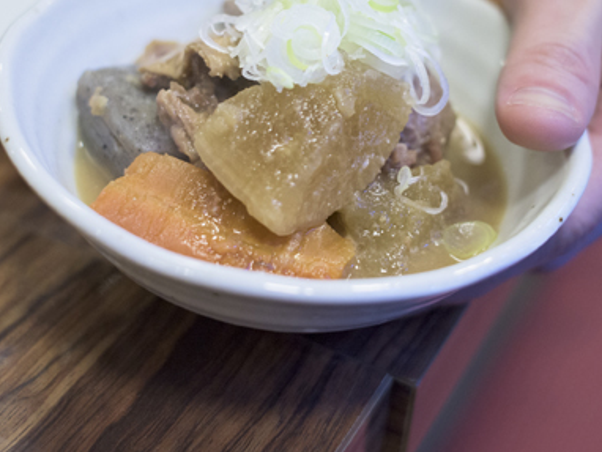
what depth is the carrot piece at (213, 222) at
In millimeters, please. Roughly is fine. Just the number. -> 315
So how far away from us is the shredded white scallion at (333, 33) in this picture, in millimeters? Roughly is fine. Just the number. -> 326
Distance from camera: which is greater, pixel (2, 260) or pixel (240, 133)? -> pixel (2, 260)
Give the depth of the bowl rim at (260, 279) relative to the camera. In millimeters, please. Roughly is fine. Just the number. -> 286
